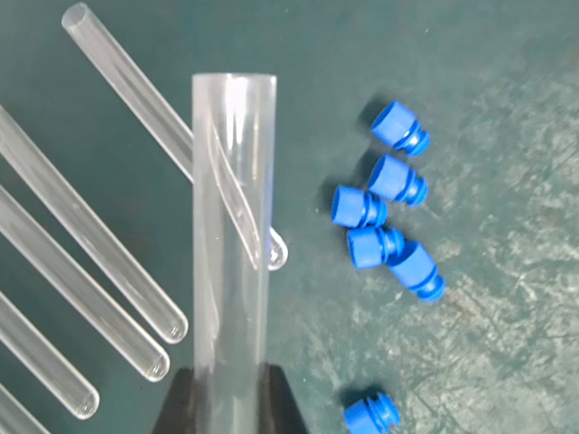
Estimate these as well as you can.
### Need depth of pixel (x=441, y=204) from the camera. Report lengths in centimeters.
I'd estimate 18.7 cm.

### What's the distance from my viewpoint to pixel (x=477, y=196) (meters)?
Roughly 0.185 m.

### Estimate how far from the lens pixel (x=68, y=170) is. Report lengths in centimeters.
Around 20.1 cm.

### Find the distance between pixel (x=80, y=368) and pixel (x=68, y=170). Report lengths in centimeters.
roughly 9.3 cm

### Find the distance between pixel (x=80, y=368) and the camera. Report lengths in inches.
It's roughly 8.4 in from the lens.

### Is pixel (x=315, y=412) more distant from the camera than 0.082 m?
yes

